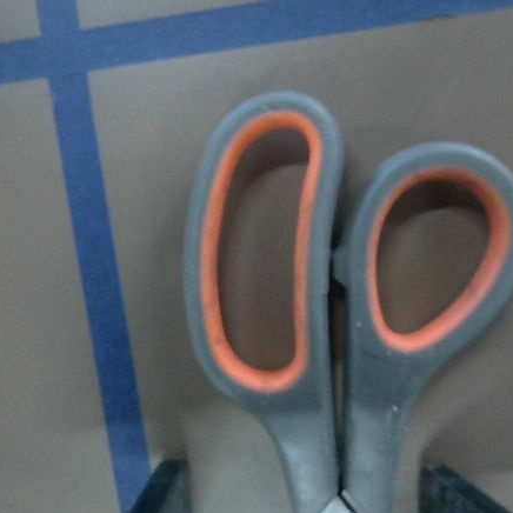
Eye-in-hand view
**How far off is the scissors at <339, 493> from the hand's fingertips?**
2.8 centimetres

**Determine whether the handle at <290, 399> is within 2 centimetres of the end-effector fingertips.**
no

